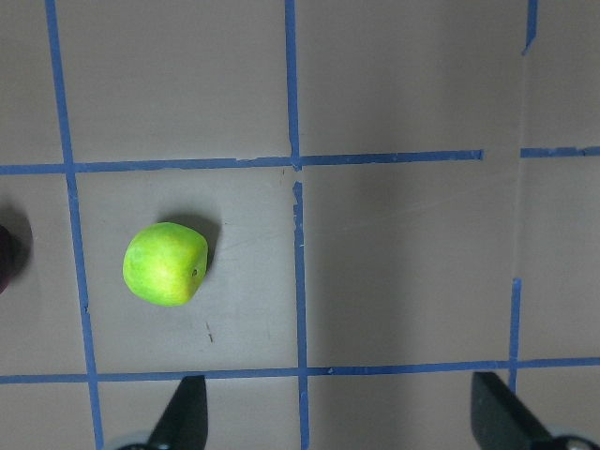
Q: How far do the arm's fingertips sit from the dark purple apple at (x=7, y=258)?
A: Approx. 0.428 m
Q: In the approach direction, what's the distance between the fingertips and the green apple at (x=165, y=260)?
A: Approx. 0.242 m
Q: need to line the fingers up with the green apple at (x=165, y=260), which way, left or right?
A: Left
